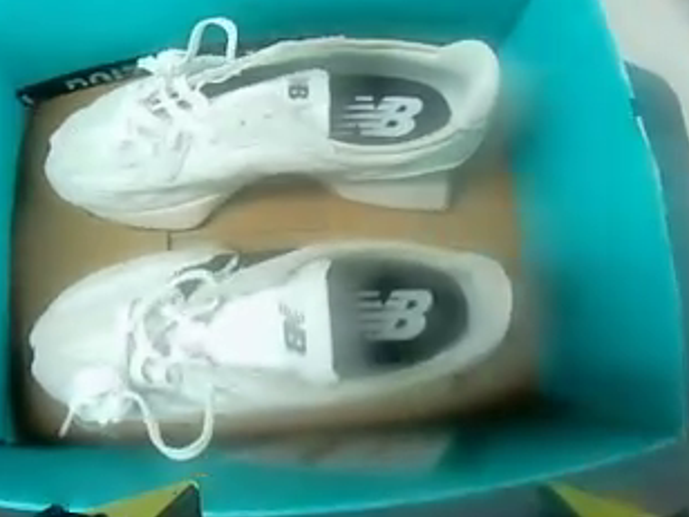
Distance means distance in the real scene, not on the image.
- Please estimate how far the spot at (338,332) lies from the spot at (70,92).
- 12.3 inches
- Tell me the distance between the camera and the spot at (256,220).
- 12.7 inches
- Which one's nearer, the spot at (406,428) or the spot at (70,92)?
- the spot at (406,428)
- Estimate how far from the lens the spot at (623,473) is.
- 12.1 inches
